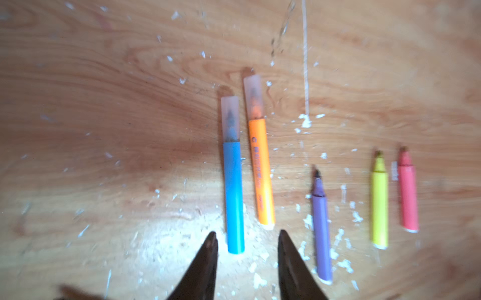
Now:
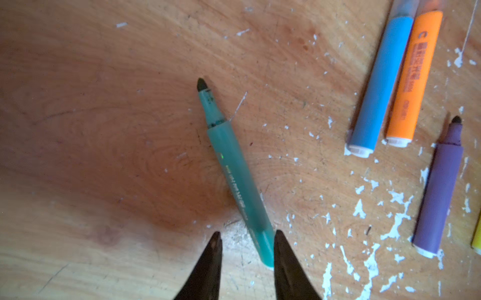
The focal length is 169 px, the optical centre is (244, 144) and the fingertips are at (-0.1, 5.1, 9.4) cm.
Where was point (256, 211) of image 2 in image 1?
out of view
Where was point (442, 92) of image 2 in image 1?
[300, 154]
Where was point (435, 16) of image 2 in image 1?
[257, 123]
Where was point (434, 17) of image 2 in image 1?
[257, 124]
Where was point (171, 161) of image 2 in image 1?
out of view
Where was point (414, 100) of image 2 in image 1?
[263, 194]
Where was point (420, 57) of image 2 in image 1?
[257, 159]
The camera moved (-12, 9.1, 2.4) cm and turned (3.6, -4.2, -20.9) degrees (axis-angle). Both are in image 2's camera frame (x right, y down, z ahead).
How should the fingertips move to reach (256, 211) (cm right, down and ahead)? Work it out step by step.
Same point in image 1: out of view, so can't triangulate
Depth by eye: about 10.5 cm
Right of the camera: about 0.8 cm
Down from the camera: about 3.9 cm
Offset = (right, down, depth) - fingertips = (0.8, 3.9, 10.5) - (-0.1, 5.1, 9.4) = (0.9, -1.2, 1.1) cm
Between the fingers? maybe
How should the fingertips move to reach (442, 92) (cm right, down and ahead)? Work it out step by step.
Same point in image 1: (300, 154)
Lens distortion: small
Corrected for the turn = (300, 154) rotated by (-3.6, 4.2, 20.9) degrees = (305, 187)
Shift in x = 305 - 442 = -137 px
Pixels from centre = 305 - 244 = 61 px
Depth = (focal length * move right - pixels from centre * move ahead) / shift = (169 * (-12) - 61 * 2.4) / (-137) = (-2028 - 146.4) / (-137) = -2174.4 / (-137) = 15.9 cm
Right of the camera: about 18.7 cm
Down from the camera: about -4.5 cm
Offset = (right, down, depth) - fingertips = (18.7, -4.5, 15.9) - (-0.1, 5.1, 9.4) = (18.8, -9.6, 6.5) cm
Between the fingers? no
